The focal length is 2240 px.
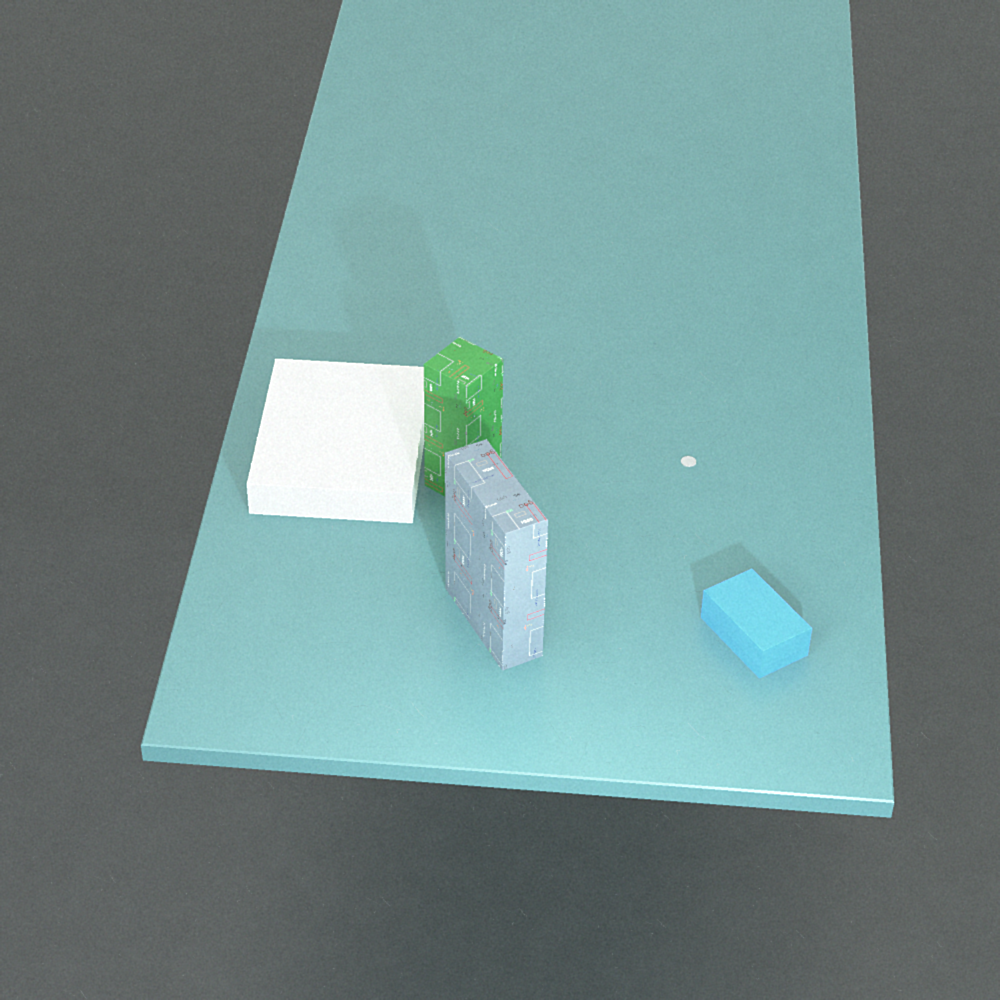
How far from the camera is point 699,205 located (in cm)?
338.9

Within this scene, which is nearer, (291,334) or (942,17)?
(291,334)

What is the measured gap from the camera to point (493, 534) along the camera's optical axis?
255.7 centimetres

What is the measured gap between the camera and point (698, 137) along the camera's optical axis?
352.6 cm

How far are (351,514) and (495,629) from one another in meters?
0.31

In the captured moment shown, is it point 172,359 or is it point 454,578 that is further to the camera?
point 172,359

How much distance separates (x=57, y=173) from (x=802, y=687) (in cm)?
289.8

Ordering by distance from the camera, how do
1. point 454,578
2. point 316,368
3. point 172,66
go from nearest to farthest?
point 454,578
point 316,368
point 172,66

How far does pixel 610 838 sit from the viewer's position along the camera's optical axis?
3.66 m

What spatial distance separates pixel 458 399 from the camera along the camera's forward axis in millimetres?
2769

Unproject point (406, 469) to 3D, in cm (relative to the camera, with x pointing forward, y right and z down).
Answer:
(285.9, -11.9, -3.9)

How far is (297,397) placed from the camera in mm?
2961

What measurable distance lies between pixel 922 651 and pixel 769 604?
1.36 metres

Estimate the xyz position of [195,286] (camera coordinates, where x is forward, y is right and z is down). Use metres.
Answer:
(4.736, -0.644, -0.452)

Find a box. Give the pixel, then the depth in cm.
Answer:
(756, 623), 267.1 cm

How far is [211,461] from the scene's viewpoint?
4.33m

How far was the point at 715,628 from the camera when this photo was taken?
2.72m

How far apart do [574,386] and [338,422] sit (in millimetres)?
349
